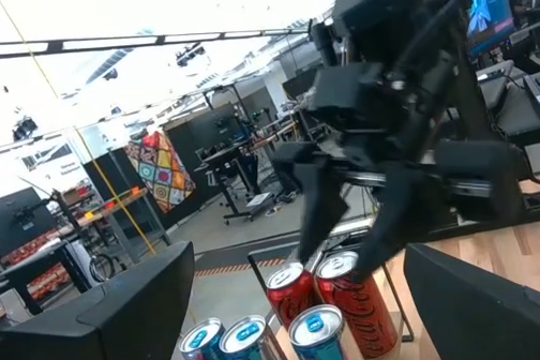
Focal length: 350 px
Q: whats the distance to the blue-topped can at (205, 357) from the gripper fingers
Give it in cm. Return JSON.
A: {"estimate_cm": 30.3}
